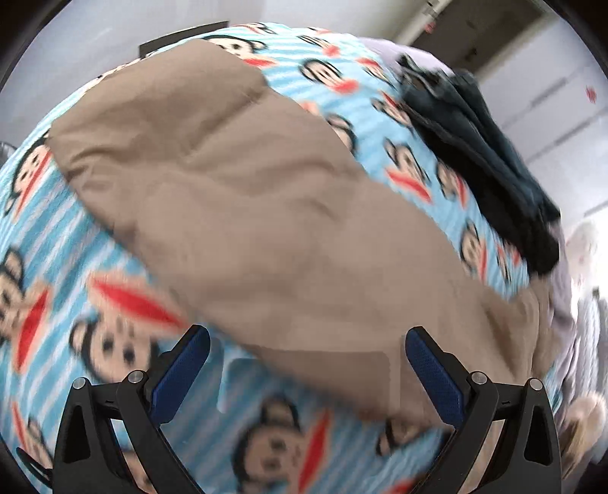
Checking pixel (197, 407) against pixel (321, 407), the one with less depth is pixel (197, 407).
The straight-line distance between pixel (382, 352) and pixel (274, 427) is 70 millimetres.
Of pixel (143, 375) and pixel (171, 97), the one sitting further away is pixel (171, 97).
